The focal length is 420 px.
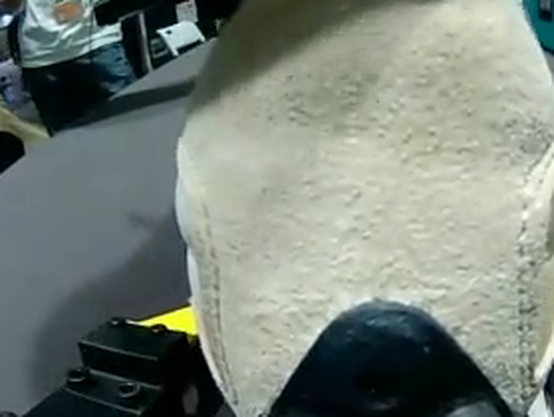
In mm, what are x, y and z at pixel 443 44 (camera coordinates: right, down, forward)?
(26, -26, 59)

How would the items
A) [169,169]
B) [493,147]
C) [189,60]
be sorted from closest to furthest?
1. [493,147]
2. [169,169]
3. [189,60]

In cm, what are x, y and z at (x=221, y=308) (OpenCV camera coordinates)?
(-1.0, 1.8, 7.3)

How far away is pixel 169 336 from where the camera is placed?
0.085 metres

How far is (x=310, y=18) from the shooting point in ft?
0.214

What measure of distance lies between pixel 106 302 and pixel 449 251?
171 millimetres

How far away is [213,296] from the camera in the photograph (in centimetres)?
7.4

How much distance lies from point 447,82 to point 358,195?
0.023 metres

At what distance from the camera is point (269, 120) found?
6.8 cm

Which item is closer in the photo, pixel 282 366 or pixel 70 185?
pixel 282 366

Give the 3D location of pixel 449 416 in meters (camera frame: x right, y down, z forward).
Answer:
(0.023, 0.032, 0.054)

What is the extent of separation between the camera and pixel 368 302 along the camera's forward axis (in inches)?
2.44

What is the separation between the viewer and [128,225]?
0.245 metres

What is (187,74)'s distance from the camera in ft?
1.942

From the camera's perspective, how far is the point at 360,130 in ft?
0.208

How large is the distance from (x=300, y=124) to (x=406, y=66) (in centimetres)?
1.9

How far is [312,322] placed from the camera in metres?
0.065

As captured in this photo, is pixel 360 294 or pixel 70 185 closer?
pixel 360 294

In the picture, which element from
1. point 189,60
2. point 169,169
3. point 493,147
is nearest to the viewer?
point 493,147

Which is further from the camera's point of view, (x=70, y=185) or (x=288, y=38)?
(x=70, y=185)

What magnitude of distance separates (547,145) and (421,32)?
0.028 meters

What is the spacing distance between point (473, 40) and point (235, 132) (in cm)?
4.2
